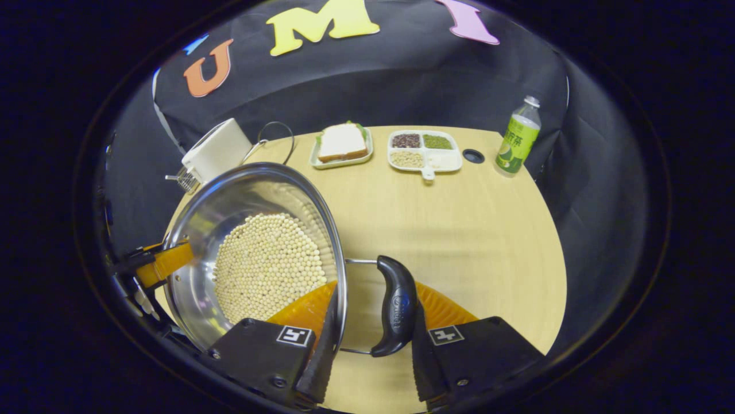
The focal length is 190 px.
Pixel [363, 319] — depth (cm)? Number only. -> 21.6
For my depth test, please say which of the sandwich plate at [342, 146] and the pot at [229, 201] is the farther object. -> sandwich plate
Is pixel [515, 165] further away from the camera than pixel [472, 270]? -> Yes
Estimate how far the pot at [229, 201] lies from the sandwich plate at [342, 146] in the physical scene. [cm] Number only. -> 27.4
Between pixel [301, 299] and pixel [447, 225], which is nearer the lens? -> pixel [301, 299]
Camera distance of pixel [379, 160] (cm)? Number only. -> 40.5
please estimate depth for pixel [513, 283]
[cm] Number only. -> 19.8
